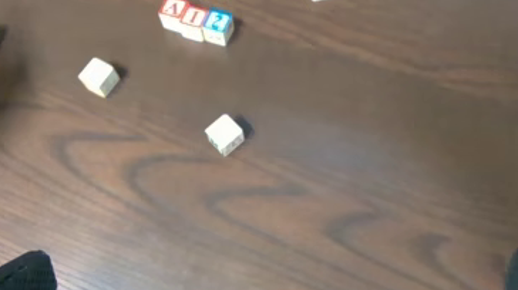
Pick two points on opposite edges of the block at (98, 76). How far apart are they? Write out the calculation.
Physical size ≈ 4.1 cm
Edges: (85, 66), (113, 88)
Size in pixels = sqrt((113 - 85)^2 + (88 - 66)^2) = 36 px
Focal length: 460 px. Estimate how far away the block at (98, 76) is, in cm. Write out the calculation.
Depth = focal length * physical size / size in pixels = 460 * 4.1 / 36 = 52.4 cm
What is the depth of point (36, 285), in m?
0.09
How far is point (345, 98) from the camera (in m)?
0.56
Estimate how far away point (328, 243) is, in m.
0.49
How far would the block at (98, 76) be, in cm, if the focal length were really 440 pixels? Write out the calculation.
Depth = focal length * physical size / size in pixels = 440 * 4.1 / 36 = 50.1 cm
